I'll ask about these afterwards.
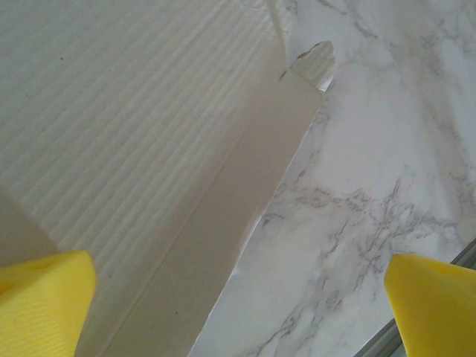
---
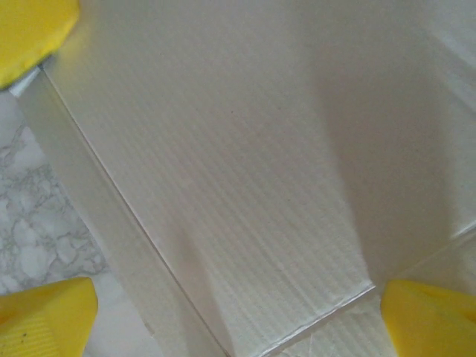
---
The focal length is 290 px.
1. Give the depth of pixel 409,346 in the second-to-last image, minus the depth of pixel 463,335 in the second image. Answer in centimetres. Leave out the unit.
2.1
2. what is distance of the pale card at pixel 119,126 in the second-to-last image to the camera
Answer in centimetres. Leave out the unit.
10.5
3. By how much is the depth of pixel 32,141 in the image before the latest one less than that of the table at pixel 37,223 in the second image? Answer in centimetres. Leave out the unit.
9.5
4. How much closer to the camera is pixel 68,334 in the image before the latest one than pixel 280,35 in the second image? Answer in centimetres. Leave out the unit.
2.4
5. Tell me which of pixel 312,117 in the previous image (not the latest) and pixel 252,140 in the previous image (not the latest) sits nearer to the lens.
pixel 252,140 in the previous image (not the latest)
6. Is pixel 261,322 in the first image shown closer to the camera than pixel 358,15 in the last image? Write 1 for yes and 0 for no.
0
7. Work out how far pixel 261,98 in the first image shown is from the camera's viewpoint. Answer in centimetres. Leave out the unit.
14.5
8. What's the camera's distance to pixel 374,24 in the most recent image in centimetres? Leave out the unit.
9.3
